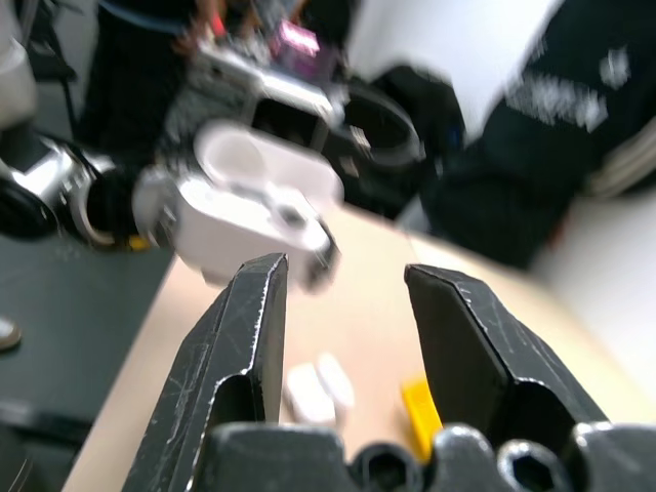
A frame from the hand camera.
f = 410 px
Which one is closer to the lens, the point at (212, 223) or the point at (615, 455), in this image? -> the point at (615, 455)
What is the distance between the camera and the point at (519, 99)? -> 0.87 meters
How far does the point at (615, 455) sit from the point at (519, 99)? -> 0.97 meters
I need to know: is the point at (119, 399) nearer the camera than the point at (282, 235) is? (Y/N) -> N
